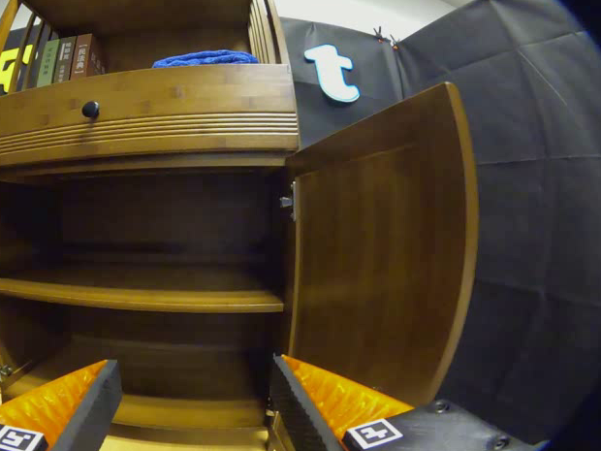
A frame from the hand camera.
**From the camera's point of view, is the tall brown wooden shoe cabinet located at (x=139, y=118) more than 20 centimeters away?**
Yes

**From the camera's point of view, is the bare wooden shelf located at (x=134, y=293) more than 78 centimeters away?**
No

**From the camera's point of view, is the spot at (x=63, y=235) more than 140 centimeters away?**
No

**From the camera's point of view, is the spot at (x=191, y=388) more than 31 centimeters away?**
Yes

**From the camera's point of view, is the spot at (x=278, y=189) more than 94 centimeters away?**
No

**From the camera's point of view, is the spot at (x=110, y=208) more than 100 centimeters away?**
No

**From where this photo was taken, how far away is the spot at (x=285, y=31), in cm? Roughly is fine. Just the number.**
105

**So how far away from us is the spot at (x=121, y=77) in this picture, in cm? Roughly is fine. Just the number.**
35

